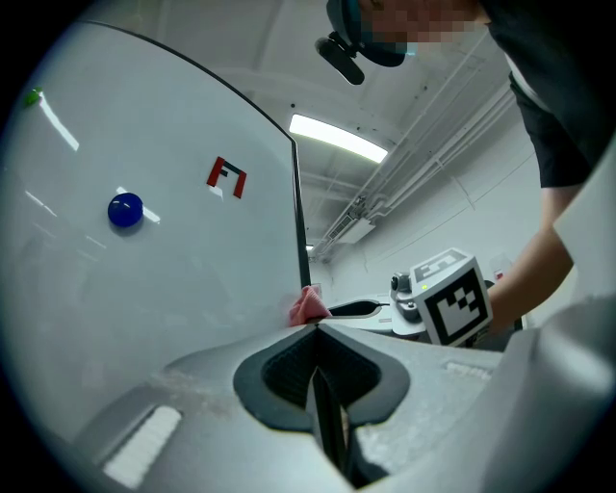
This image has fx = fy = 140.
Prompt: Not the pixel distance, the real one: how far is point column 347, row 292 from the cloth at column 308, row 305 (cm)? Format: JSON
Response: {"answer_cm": 427.4}

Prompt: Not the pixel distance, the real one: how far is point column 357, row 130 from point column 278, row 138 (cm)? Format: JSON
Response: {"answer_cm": 239.9}

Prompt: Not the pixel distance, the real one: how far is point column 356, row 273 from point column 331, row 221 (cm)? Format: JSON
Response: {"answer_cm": 155.3}

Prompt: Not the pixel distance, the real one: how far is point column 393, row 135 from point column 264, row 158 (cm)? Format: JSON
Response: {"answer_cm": 288.3}

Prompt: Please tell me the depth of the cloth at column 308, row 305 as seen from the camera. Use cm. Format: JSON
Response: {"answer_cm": 16.6}

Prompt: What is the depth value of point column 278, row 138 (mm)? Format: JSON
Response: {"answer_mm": 328}

